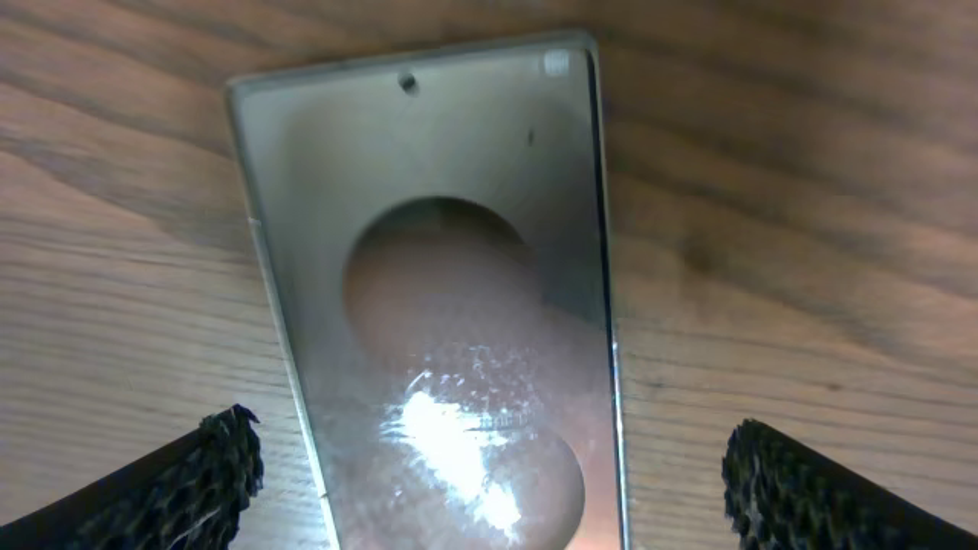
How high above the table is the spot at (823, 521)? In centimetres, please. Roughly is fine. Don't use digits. Six centimetres
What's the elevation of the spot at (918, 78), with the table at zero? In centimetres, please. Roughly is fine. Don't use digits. Zero centimetres
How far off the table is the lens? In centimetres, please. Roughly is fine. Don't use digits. Twelve centimetres
